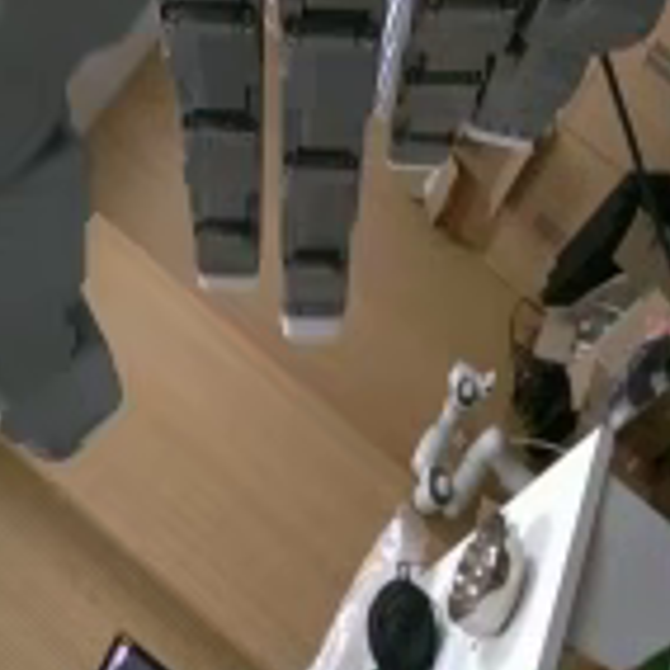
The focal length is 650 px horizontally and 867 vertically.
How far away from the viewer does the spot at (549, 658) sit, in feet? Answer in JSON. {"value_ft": 2.1}
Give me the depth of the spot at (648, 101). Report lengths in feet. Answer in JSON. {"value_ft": 8.9}
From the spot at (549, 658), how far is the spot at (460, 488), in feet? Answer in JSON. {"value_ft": 6.9}
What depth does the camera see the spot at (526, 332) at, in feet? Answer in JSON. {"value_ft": 11.6}
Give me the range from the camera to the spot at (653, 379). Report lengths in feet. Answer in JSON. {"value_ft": 6.6}
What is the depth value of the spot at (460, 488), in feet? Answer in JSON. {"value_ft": 8.9}
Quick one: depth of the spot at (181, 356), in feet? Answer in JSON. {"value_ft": 9.1}
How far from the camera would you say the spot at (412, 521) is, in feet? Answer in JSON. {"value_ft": 3.9}
